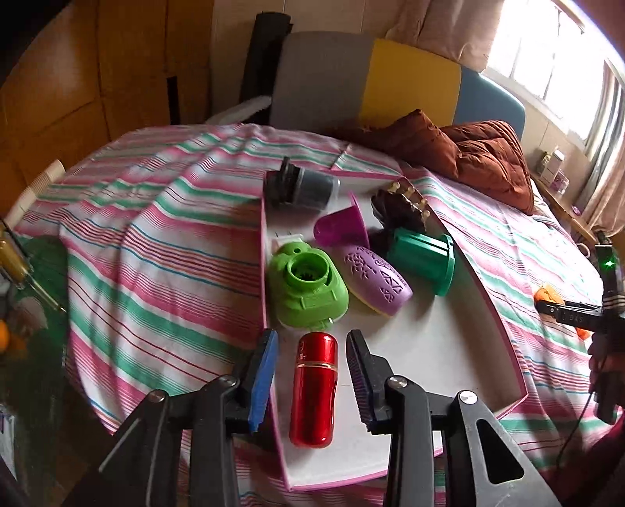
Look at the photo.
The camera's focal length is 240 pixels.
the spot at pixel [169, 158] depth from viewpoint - 352 millimeters
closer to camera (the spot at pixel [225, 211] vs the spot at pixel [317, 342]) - The spot at pixel [317, 342]
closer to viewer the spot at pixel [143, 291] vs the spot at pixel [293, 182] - The spot at pixel [143, 291]
